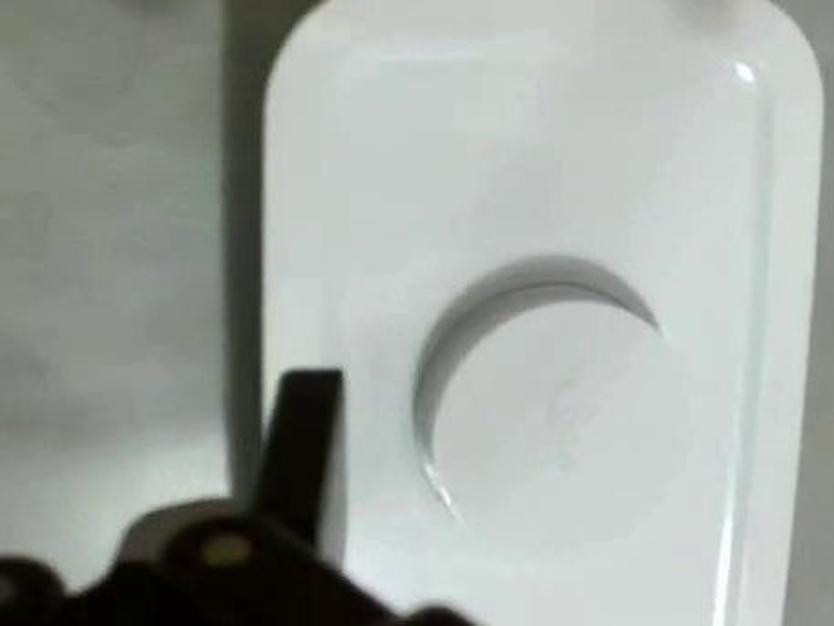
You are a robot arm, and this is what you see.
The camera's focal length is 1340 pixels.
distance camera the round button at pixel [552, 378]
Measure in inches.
9.8

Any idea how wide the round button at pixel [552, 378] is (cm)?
5.1

